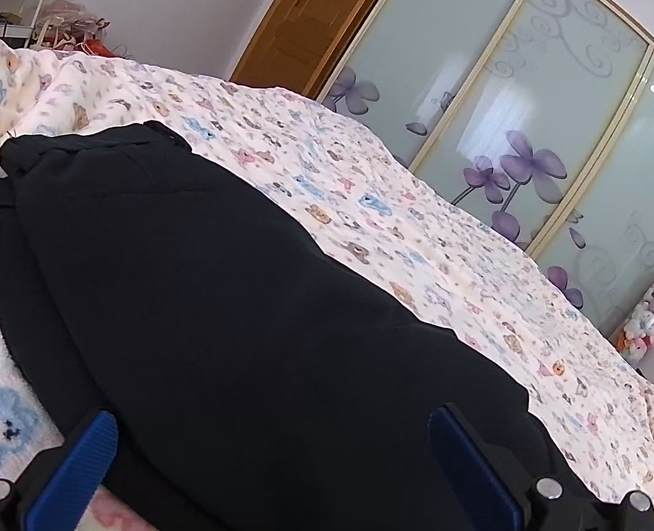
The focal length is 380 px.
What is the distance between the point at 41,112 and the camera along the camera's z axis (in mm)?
221

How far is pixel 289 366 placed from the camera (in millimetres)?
156

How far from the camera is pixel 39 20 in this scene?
1110mm

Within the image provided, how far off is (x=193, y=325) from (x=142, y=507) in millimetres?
76

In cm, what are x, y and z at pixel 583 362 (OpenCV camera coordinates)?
(63.4, 21.1, 74.6)

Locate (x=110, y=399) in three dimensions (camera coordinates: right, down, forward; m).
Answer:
(-0.069, 0.043, 0.102)

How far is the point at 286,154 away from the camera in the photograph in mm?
527

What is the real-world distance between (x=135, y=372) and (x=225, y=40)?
10.820 feet

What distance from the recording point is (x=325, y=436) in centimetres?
13.6

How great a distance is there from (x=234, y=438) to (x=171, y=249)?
9.7 cm

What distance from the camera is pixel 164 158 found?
243mm

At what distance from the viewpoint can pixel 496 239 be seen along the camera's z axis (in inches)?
46.28

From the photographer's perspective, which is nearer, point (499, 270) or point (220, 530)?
point (220, 530)

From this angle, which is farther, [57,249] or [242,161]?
[242,161]

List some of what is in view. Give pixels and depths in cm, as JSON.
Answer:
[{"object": "wardrobe doors", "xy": [553, 105], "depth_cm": 175.8}, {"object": "dark folded pants", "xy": [226, 333], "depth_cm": 15.2}]

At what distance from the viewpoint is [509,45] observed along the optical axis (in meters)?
1.76

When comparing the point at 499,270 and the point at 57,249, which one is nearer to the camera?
the point at 57,249

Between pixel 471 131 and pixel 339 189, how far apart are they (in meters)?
1.78
